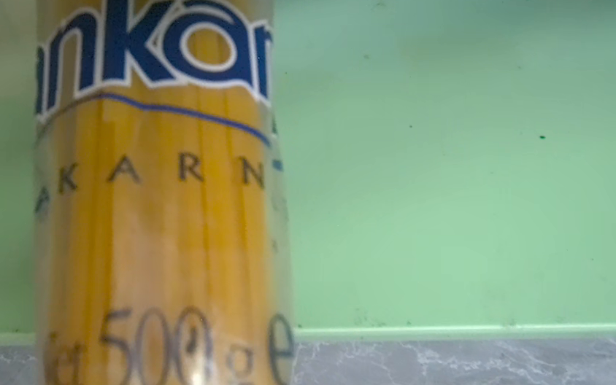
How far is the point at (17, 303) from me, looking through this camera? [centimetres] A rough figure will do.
Around 13 cm.
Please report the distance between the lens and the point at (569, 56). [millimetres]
206 mm from the camera.
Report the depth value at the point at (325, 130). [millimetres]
Approximately 177 mm.
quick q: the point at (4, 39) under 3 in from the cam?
no
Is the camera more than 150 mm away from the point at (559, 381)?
yes
